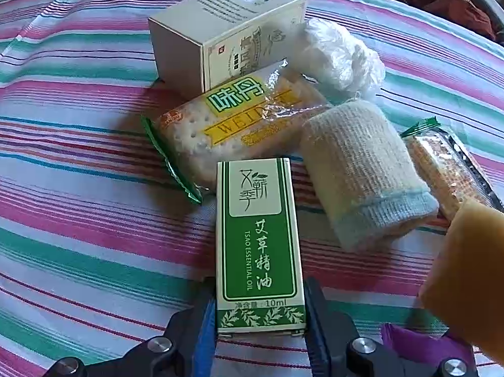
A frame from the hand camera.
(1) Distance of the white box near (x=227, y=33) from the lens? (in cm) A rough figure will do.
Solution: Estimated at 15 centimeters.
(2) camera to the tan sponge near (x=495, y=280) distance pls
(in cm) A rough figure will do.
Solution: Roughly 9 centimeters.
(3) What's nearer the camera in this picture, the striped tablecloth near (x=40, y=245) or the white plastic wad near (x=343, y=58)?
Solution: That's the striped tablecloth.
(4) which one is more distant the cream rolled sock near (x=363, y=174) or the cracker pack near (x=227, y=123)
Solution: The cracker pack is further.
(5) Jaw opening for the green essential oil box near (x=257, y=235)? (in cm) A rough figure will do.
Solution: That'd be about 3 centimeters.
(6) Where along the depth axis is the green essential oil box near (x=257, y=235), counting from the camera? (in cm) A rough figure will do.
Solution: It's 11 centimeters away.
